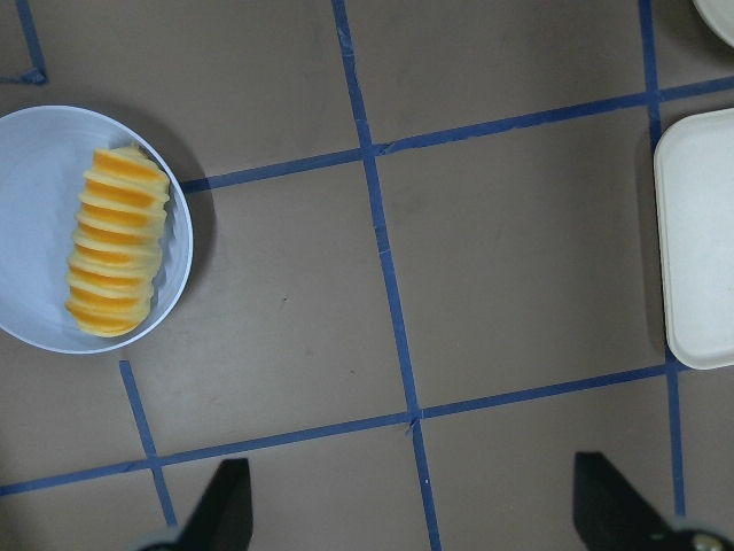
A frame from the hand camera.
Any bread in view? Yes
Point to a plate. (36, 230)
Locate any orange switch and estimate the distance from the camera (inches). I'd need a view that shows the orange switch, and this one doesn't.
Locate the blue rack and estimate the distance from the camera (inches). The camera can't see the blue rack from here.
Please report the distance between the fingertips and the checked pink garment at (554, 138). The camera can't see the checked pink garment from here.
